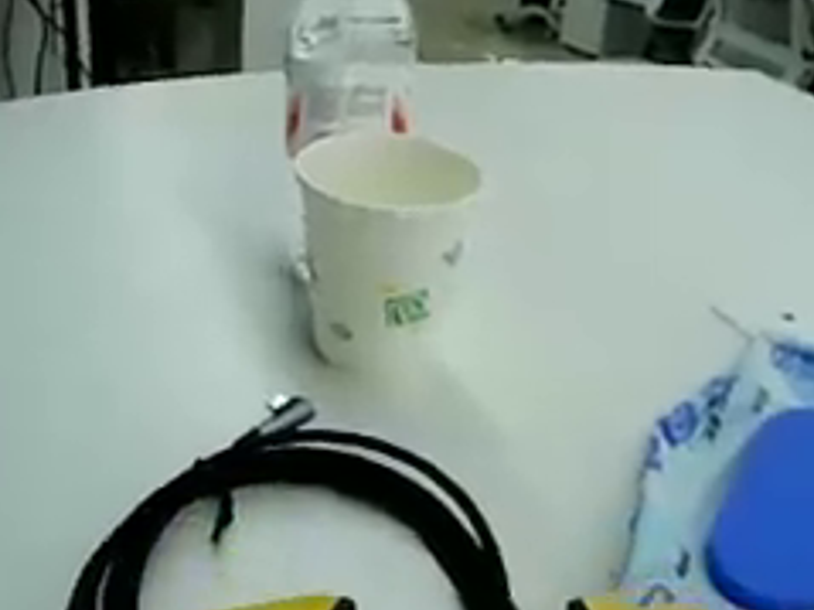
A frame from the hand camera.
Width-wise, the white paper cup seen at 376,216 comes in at 59 mm.
